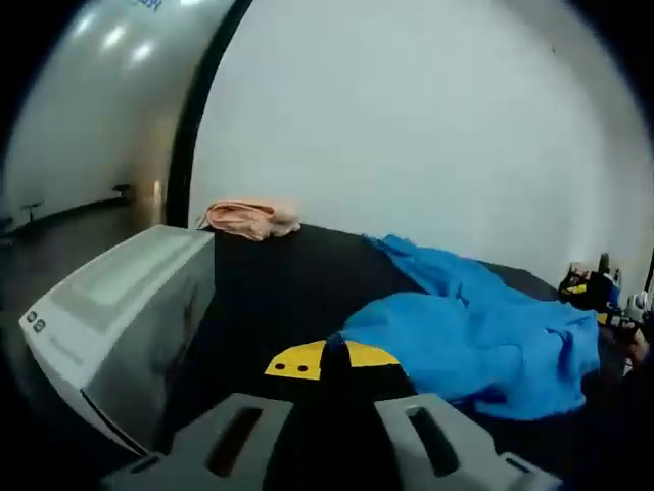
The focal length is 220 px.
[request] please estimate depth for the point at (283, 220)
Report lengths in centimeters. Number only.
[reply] 41.3
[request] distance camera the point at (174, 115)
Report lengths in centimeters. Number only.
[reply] 40.9
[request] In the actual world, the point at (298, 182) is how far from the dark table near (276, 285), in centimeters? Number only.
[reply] 39.9
